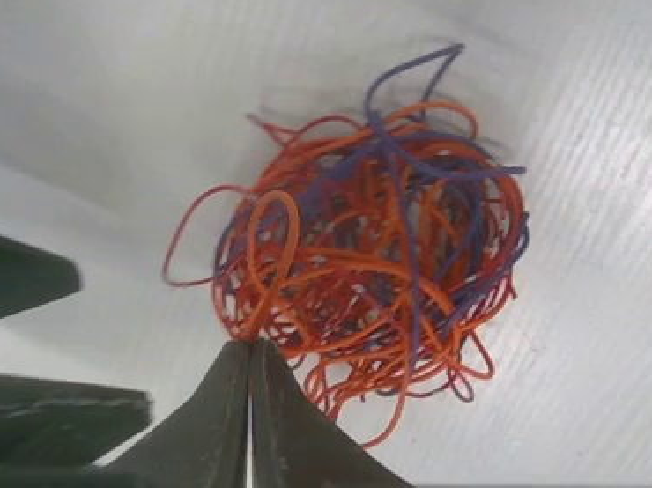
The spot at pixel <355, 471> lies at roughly 79 millimetres from the camera.
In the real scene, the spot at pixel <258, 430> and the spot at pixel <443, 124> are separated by 161 millimetres, point to point.
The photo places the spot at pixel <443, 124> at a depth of 233 millimetres.
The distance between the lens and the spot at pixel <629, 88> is 222 millimetres.
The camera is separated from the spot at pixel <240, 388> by 111 millimetres.
